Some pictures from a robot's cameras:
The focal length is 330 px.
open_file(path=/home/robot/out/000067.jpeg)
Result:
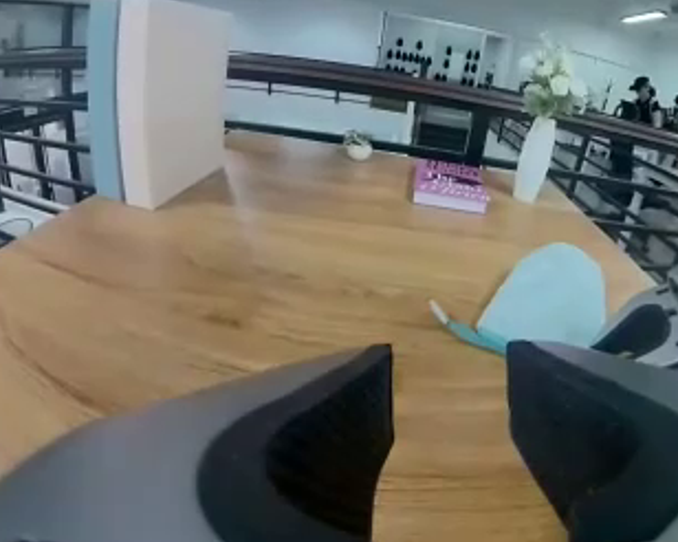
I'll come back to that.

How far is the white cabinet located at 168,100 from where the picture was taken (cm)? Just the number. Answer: 49.5
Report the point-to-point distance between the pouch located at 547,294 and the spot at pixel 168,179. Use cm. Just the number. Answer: 61.2
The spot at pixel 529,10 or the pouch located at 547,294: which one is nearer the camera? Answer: pouch located at 547,294
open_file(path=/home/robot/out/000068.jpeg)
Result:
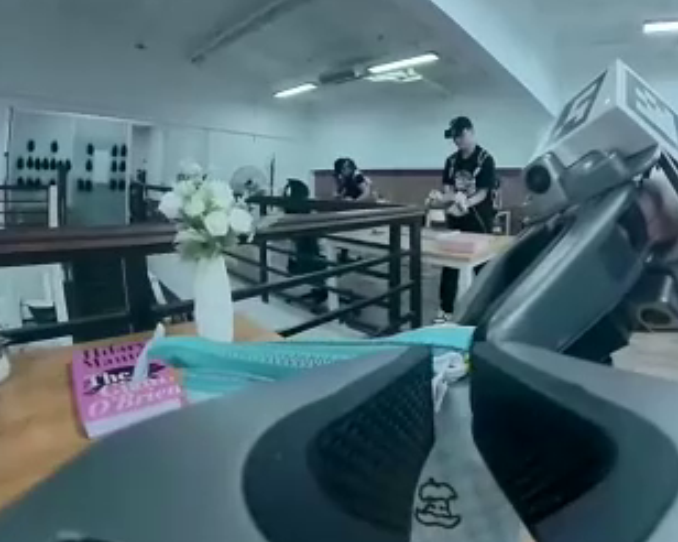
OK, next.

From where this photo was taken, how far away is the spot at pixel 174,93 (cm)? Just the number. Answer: 495.2
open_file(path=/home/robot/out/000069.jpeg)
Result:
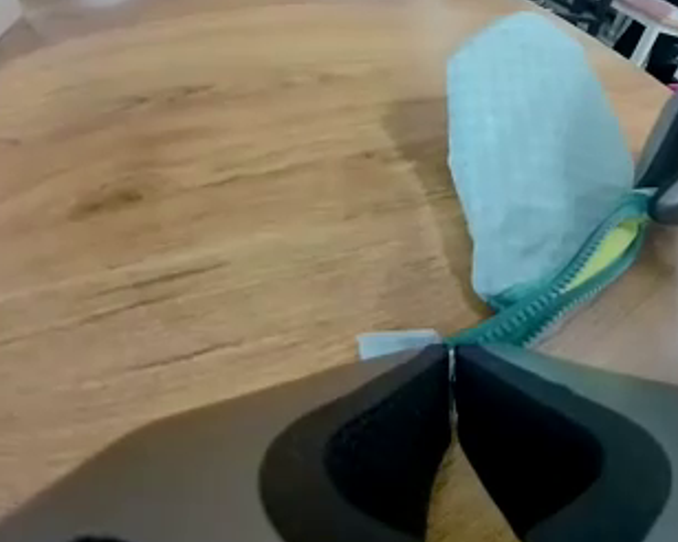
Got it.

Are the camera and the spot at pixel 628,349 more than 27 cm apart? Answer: nope
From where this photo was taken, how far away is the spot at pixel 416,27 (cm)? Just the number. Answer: 29.2
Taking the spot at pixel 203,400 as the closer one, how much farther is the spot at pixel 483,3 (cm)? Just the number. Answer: 24.4
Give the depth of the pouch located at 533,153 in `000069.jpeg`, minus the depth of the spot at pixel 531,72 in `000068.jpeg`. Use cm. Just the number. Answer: -243.0
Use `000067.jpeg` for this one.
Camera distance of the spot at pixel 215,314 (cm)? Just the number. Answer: 38.0
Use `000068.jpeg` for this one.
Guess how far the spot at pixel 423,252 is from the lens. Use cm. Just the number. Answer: 183.9
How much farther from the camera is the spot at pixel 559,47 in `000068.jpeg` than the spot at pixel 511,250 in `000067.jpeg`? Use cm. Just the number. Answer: 269.4
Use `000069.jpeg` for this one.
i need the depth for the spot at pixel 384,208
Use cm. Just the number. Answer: 16.7
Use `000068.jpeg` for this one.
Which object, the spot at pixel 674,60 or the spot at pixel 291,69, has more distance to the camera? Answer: spot at pixel 291,69
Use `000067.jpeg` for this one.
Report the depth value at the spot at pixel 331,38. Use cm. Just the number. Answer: 511.6
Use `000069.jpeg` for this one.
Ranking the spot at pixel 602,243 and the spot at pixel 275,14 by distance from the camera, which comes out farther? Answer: spot at pixel 275,14
